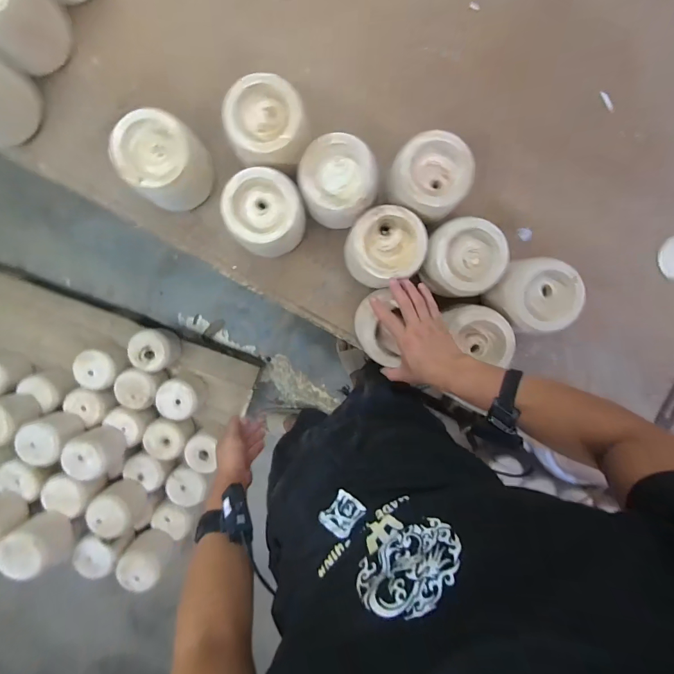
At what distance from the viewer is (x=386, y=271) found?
0.59m

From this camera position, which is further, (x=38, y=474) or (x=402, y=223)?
(x=38, y=474)

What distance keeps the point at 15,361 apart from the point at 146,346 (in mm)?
439

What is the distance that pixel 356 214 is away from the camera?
1.972 feet

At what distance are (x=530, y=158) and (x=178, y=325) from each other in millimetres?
1176

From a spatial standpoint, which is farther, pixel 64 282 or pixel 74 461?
pixel 64 282

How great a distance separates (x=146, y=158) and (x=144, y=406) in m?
0.80

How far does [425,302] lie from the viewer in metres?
0.58

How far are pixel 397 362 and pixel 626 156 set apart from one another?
56.3 centimetres

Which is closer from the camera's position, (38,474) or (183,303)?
(38,474)

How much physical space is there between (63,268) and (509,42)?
1470 millimetres

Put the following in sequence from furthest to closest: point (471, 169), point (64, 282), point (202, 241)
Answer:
1. point (64, 282)
2. point (202, 241)
3. point (471, 169)

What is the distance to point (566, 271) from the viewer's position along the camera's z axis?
0.60 metres

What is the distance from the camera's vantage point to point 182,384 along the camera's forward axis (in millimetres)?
1143

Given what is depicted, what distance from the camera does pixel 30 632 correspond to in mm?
1504

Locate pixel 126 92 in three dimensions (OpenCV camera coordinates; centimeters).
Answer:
(-38.8, -45.1, 67.5)

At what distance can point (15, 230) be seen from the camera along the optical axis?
4.137 feet

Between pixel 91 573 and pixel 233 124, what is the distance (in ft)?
4.07

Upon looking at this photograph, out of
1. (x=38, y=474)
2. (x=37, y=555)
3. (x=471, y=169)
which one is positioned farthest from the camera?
(x=38, y=474)

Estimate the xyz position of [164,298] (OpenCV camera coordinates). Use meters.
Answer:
(-0.626, -0.138, 1.321)

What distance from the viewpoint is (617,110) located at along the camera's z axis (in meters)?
0.66

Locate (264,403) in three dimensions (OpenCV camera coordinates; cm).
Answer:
(-26.6, 24.4, 134.3)

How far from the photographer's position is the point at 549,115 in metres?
0.68
